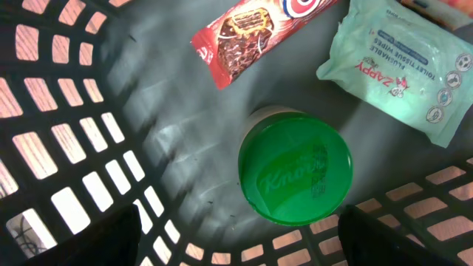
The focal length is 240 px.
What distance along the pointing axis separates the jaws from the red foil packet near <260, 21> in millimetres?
The red foil packet near <260, 21> is 132mm ahead.
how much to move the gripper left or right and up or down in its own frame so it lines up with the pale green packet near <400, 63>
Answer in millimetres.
The gripper should go 126mm to the right and 40mm up.
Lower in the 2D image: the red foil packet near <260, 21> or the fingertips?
The fingertips are lower in the 2D image.
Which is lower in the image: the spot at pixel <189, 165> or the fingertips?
In the image, the fingertips appear lower than the spot at pixel <189, 165>.
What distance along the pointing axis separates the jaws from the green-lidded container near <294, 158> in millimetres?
The green-lidded container is 47mm ahead.
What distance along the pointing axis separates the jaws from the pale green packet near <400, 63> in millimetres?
The pale green packet near <400, 63> is 119mm ahead.
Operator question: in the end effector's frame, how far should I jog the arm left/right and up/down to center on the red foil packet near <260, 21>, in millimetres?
To line the gripper up with the red foil packet near <260, 21> in its own frame, it should move 18mm to the right and 68mm up.
